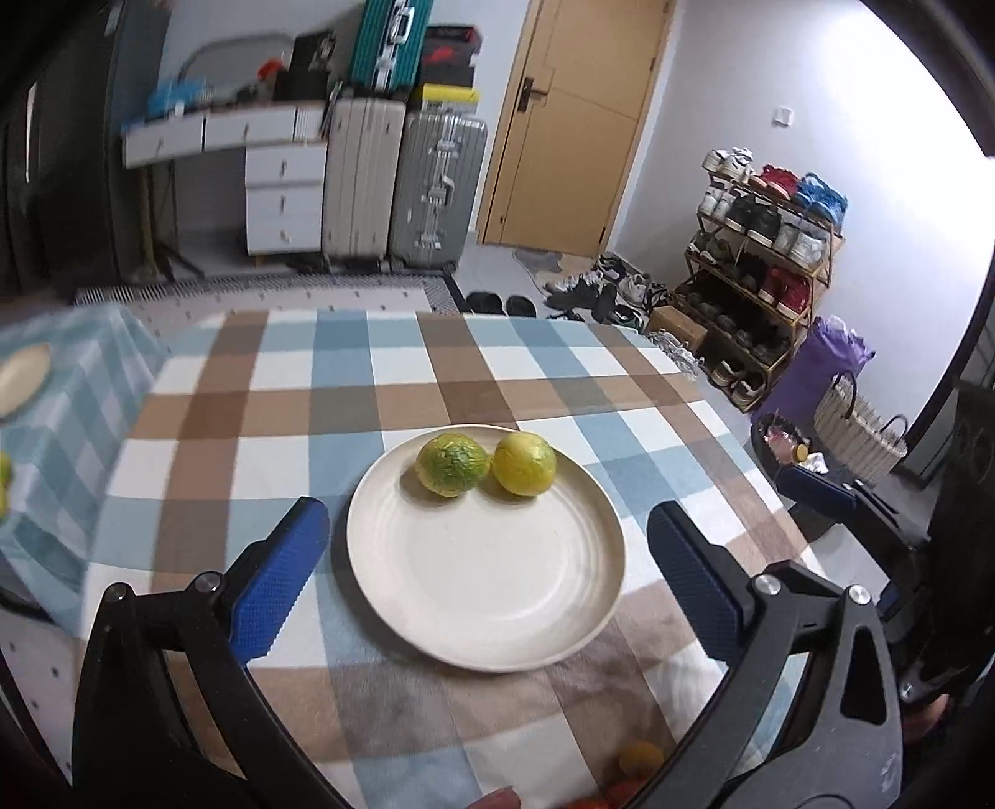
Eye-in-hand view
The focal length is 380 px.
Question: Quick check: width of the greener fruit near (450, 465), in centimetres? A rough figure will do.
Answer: 5 cm

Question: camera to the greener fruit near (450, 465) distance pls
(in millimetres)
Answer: 251 mm

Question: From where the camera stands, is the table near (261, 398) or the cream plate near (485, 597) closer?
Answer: the cream plate

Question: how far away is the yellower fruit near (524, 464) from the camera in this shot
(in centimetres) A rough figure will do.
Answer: 27 cm

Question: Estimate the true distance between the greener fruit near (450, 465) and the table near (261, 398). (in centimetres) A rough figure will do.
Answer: 20 cm

